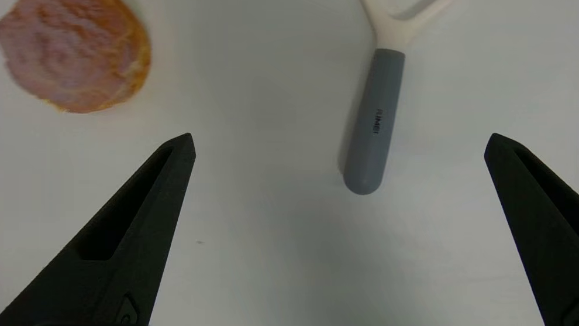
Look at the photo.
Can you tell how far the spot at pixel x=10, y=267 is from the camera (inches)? 14.5 inches
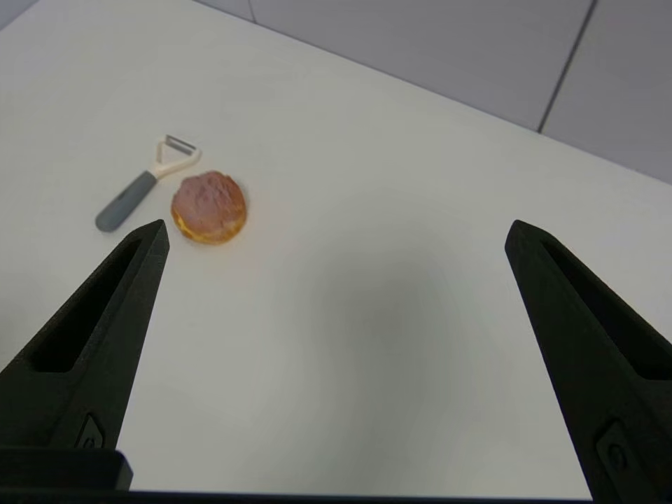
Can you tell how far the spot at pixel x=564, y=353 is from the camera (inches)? 4.1 inches
